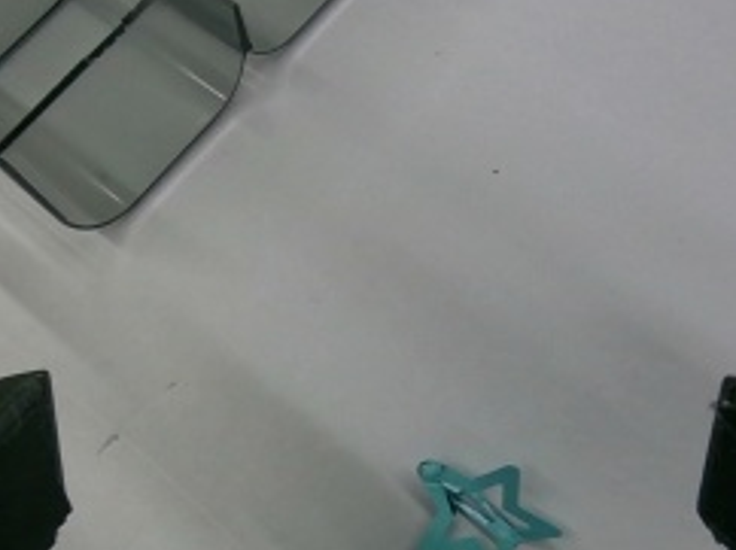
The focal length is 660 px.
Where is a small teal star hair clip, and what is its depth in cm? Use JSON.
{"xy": [506, 524], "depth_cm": 13.6}
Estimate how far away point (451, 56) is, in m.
0.168
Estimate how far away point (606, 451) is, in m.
0.139
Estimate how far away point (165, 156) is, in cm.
16.6
